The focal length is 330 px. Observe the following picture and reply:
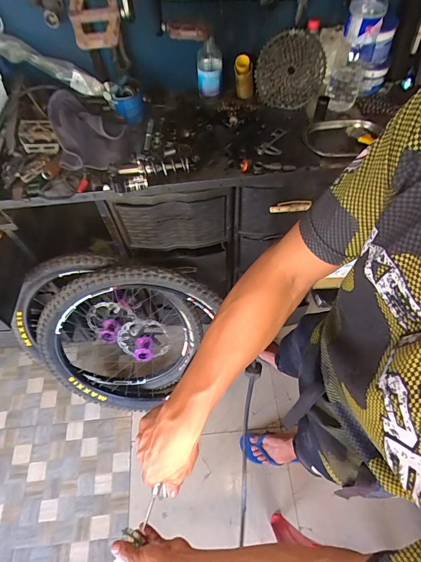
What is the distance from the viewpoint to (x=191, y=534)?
1.117 m

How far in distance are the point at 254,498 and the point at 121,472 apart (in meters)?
0.511

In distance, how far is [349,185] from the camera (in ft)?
1.052

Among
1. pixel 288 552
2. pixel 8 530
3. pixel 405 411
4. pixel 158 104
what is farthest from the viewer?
pixel 8 530

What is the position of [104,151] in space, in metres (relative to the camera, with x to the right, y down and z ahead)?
(-0.299, -0.366, 0.928)

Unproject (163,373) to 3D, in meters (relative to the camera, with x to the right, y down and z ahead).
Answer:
(-0.193, 0.377, 1.338)

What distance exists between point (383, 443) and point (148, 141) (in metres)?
0.890

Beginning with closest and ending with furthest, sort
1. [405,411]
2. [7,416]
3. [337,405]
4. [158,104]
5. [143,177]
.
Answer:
[405,411], [337,405], [143,177], [158,104], [7,416]

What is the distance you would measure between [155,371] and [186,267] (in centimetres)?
55.2

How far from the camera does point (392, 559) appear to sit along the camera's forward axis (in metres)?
0.254

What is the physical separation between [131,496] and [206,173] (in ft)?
3.860

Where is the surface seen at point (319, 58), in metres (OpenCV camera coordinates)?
(0.297, -0.605, 0.894)

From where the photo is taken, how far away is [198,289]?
39.41 inches

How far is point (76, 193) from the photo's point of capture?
81.9 centimetres

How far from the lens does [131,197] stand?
0.846 m

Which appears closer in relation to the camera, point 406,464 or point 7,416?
point 406,464

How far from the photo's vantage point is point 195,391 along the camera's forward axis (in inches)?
15.66

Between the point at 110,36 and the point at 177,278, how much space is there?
1.932 ft

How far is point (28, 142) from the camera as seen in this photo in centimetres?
83.9

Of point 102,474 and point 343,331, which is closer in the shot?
point 343,331

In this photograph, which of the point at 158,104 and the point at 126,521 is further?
the point at 126,521

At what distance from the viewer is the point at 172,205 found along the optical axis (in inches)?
35.69

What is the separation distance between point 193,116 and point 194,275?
0.483 m
